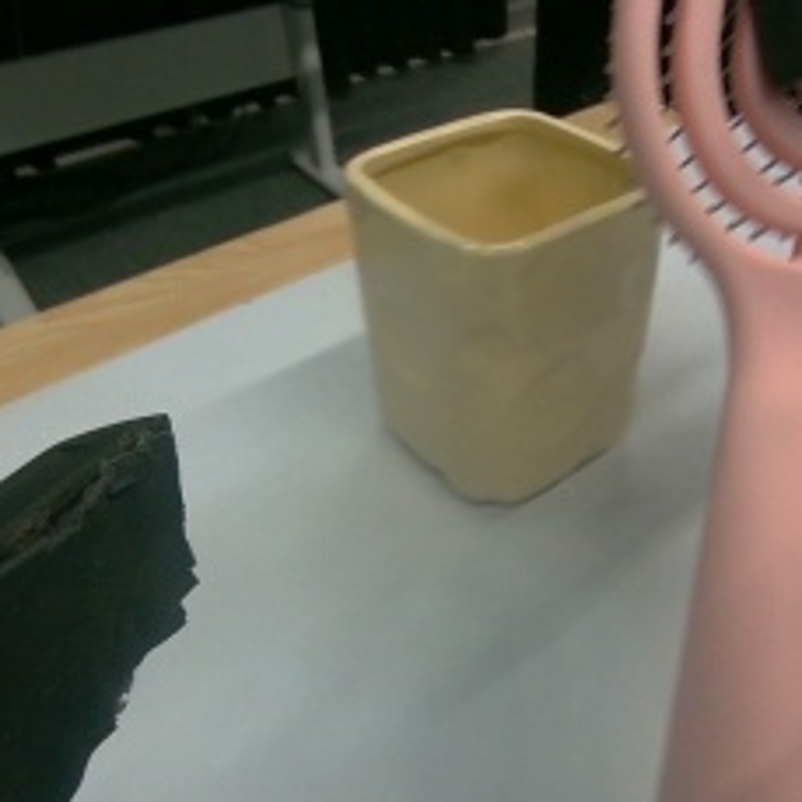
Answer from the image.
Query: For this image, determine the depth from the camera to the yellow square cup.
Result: 21.2 centimeters
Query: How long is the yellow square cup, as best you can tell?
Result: 13.5 centimeters
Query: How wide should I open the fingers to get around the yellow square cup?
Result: 9.6 centimeters
